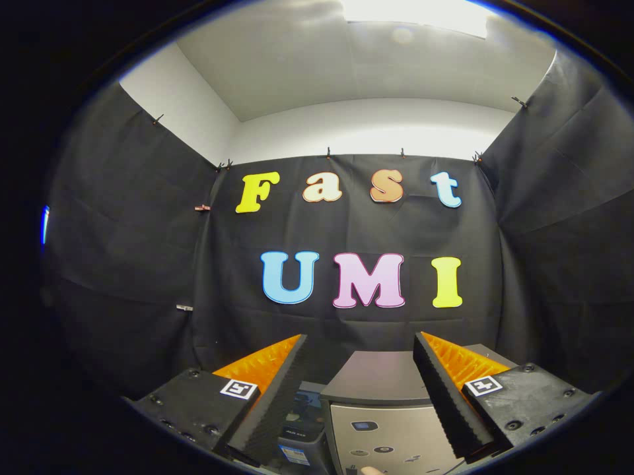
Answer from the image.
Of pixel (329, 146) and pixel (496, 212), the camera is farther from pixel (329, 146).
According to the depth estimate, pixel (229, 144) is 199 centimetres from the camera.
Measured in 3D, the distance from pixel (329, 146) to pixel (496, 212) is 130 centimetres.
